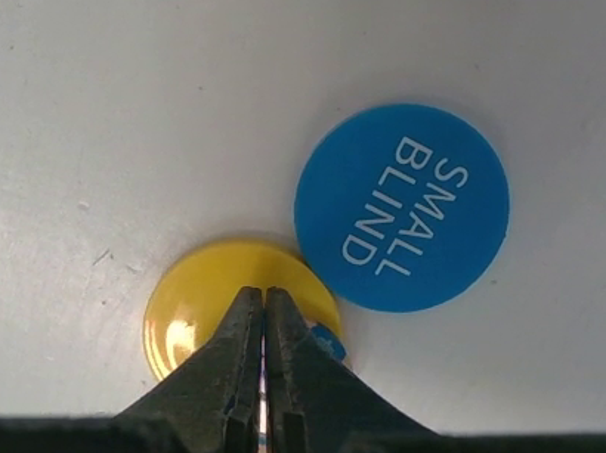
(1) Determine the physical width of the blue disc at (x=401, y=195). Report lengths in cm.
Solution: A gripper closing on the blue disc at (x=401, y=195) needs an opening of about 4.9 cm.
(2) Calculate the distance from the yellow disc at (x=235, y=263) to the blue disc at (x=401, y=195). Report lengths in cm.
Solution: The vector from the yellow disc at (x=235, y=263) to the blue disc at (x=401, y=195) has a length of 4.2 cm.
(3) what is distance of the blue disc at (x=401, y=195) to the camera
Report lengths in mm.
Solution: From the viewpoint of this photo, the blue disc at (x=401, y=195) is 147 mm away.
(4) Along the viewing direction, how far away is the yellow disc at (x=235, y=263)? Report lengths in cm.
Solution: The yellow disc at (x=235, y=263) sits 15.4 cm from the camera.
